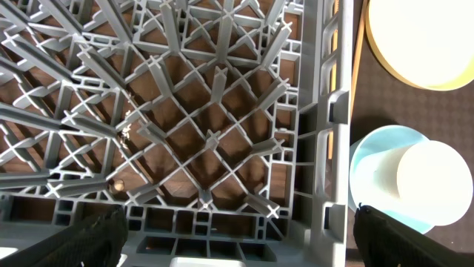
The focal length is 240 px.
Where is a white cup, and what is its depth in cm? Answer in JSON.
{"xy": [417, 179], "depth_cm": 21.1}
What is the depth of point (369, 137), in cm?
25.7
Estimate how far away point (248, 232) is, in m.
0.269
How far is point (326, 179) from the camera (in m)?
0.231
